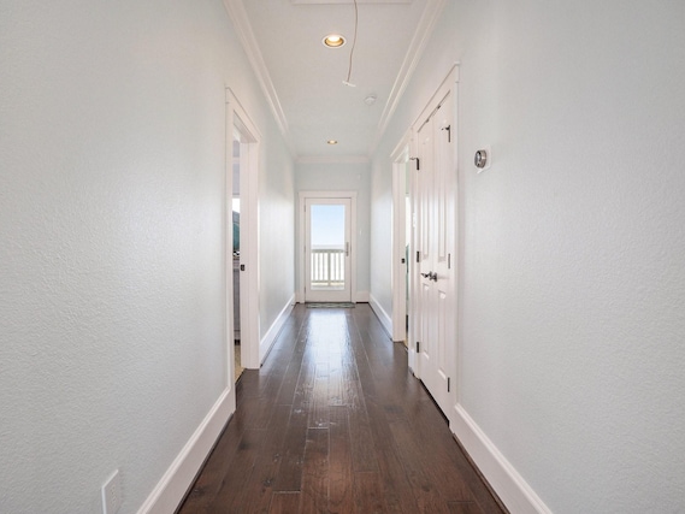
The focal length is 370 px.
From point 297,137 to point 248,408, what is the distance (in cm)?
417

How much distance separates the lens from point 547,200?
133 cm

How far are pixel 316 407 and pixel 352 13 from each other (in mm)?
2711

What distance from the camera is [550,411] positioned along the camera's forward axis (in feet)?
4.29

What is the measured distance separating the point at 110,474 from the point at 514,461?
1.48 metres

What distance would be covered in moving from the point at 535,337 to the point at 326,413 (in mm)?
1508

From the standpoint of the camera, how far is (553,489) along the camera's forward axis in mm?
1293

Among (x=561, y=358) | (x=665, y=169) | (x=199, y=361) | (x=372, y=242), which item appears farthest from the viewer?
(x=372, y=242)

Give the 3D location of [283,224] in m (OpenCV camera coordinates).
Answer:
(-0.86, -0.47, 5.41)

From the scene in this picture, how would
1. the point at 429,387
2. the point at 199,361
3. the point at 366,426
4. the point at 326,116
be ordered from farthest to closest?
1. the point at 326,116
2. the point at 429,387
3. the point at 366,426
4. the point at 199,361

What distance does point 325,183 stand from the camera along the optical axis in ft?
22.5

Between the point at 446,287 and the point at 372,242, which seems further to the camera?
the point at 372,242

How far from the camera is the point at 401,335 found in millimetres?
4307

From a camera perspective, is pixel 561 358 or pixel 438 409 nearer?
pixel 561 358

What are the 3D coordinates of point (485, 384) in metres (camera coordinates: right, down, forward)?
(0.69, 0.62, 1.84)

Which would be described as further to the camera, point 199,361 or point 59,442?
point 199,361

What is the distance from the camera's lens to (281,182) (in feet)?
16.7

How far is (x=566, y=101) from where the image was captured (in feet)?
3.96

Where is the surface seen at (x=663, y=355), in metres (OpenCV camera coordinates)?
(0.73, 0.22, 0.87)

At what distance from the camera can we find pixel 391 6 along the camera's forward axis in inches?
99.1

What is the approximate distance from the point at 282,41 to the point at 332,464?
294 centimetres

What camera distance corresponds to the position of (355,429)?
2262 mm

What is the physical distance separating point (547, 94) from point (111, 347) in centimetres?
166
